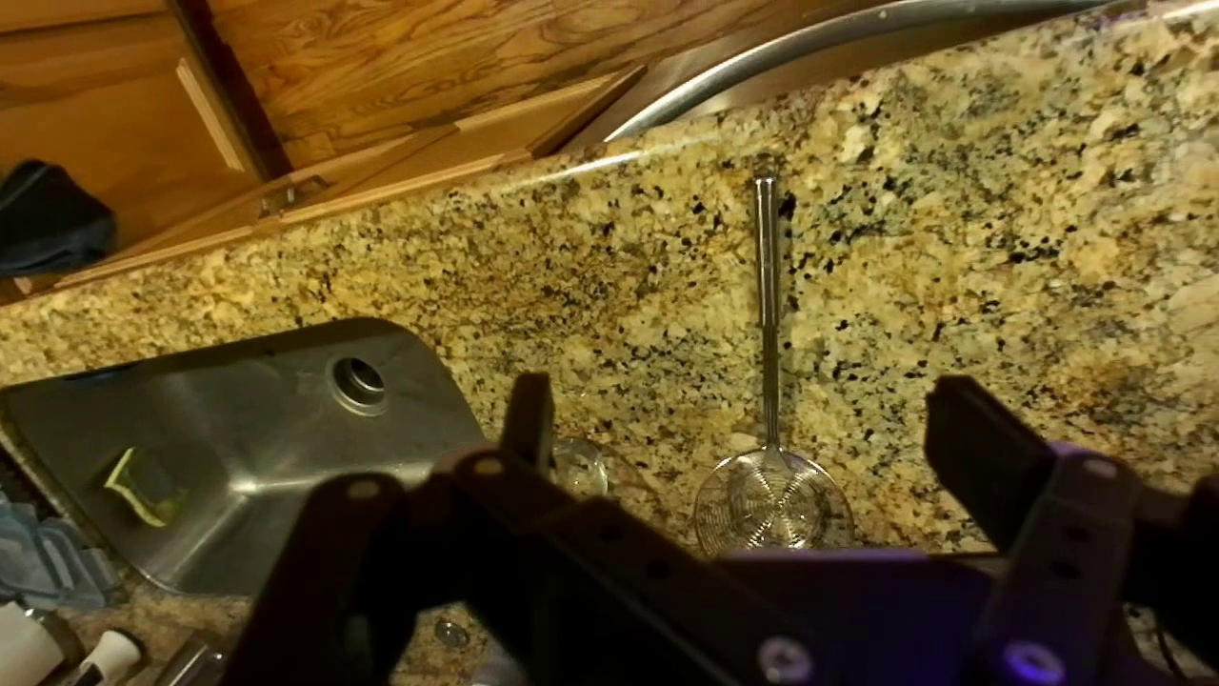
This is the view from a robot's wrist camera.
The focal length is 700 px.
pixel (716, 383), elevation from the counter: 0.00m
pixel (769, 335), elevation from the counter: 0.02m
